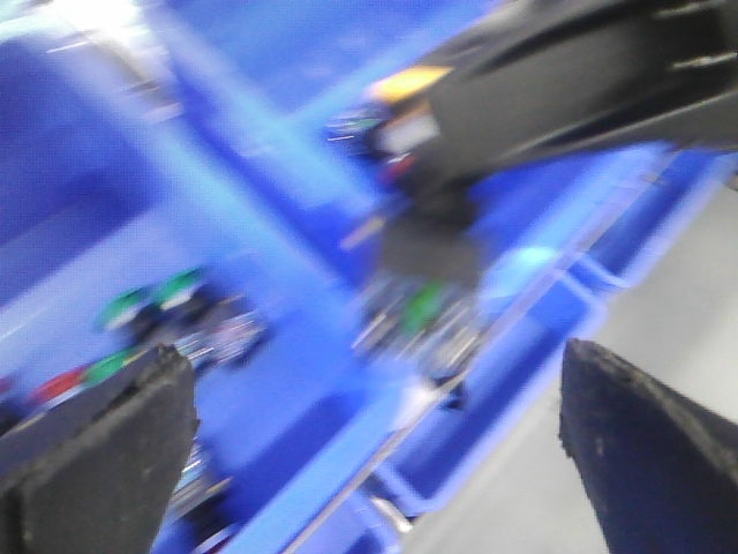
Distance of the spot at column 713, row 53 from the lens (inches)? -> 5.2
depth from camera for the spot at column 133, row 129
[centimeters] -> 33.1
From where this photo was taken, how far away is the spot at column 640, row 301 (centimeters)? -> 129.8
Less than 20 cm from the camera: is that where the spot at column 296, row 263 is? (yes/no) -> No.
